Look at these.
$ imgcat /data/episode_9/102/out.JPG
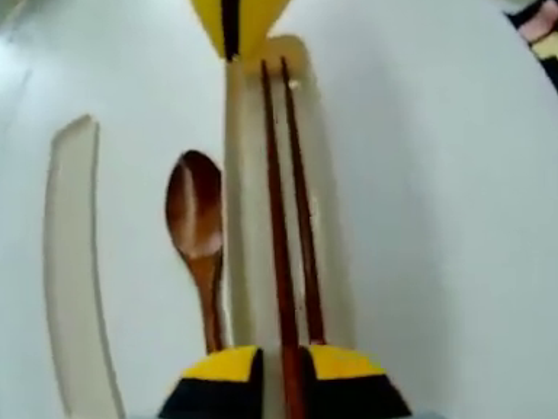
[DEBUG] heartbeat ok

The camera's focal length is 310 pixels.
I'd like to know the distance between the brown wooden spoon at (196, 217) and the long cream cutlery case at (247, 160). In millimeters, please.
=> Estimated: 43 mm.
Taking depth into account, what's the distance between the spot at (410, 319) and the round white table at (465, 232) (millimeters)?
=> I'd say 54 mm.
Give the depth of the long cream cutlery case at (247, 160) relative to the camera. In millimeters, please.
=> Estimated at 168 mm.
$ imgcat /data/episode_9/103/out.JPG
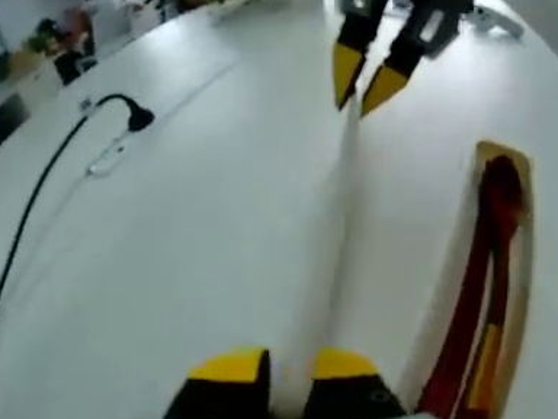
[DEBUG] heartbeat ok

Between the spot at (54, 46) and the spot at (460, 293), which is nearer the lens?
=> The spot at (460, 293) is closest.
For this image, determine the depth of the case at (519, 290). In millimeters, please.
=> Looks like 132 mm.
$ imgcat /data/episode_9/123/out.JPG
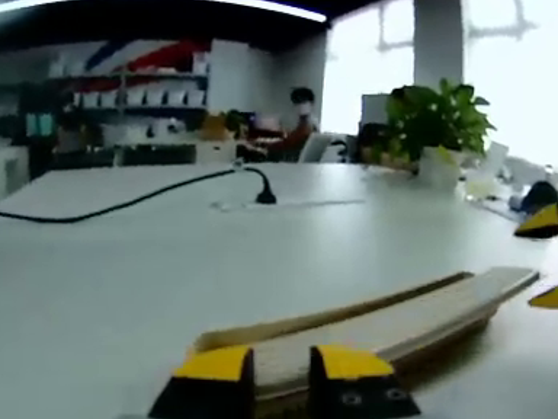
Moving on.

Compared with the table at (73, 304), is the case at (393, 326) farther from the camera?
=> No
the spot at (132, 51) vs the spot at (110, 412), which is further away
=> The spot at (132, 51) is deeper.
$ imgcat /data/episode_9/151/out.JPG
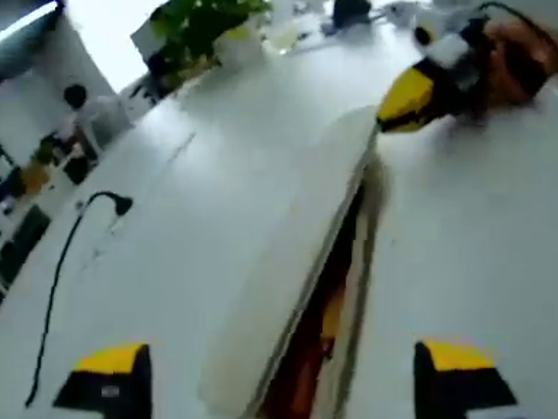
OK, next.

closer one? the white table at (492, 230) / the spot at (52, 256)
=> The white table at (492, 230) is the nearer one.
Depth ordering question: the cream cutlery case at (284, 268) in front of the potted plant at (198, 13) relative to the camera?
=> Yes
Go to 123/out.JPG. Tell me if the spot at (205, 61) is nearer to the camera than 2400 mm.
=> No
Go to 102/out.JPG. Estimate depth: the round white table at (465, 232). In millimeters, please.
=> Roughly 136 mm.
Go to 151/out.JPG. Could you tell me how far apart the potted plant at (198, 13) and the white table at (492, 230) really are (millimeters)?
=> Around 935 mm, point to point.
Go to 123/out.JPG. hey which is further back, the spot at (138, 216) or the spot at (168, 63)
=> The spot at (168, 63) sits farther back.
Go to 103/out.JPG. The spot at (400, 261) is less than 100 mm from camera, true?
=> No
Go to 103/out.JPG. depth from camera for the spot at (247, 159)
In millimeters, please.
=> Close to 258 mm.
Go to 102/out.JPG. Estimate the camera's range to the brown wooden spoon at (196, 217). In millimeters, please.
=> Depth: 152 mm.
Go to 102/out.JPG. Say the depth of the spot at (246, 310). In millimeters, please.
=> 142 mm.
